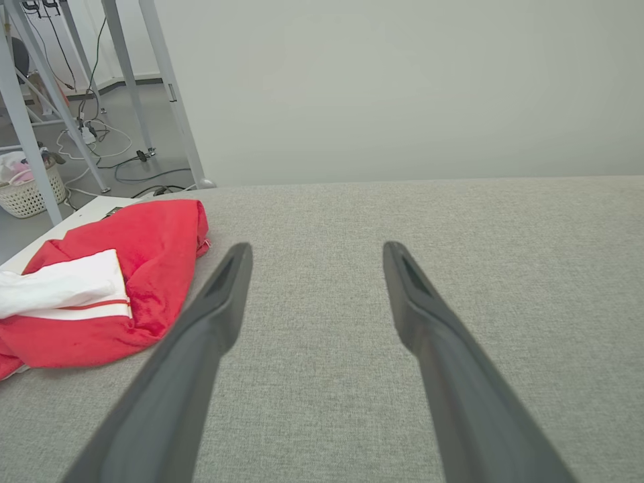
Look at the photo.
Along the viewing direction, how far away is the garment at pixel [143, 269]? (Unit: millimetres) approximately 274 millimetres
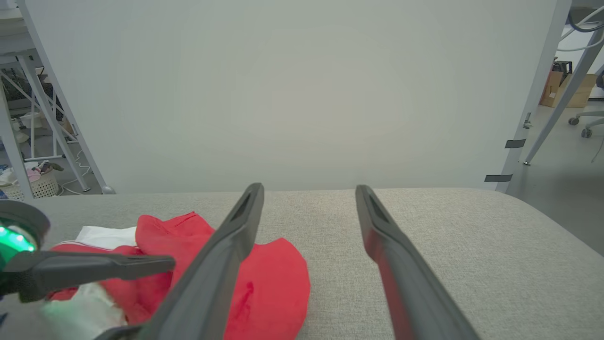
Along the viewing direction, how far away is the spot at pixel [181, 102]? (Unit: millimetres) approximately 590 millimetres
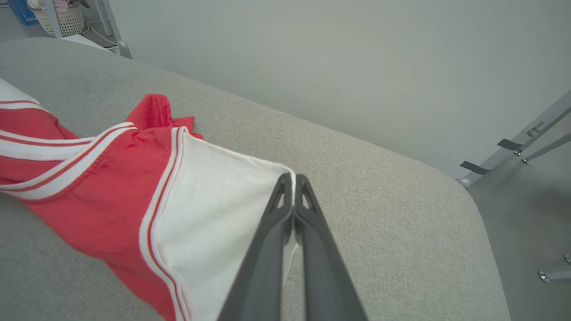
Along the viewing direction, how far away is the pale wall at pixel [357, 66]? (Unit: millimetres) approximately 502 millimetres
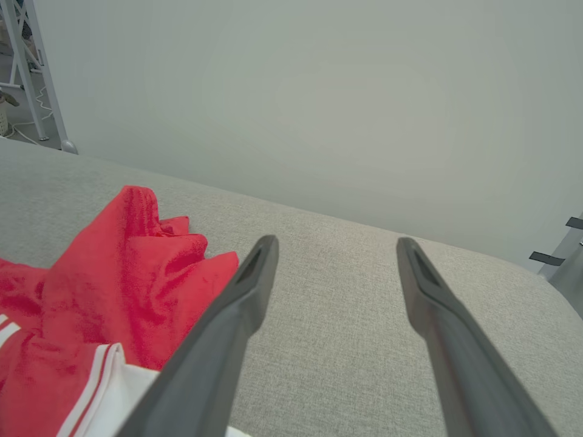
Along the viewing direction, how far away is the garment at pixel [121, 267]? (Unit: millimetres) approximately 252 millimetres
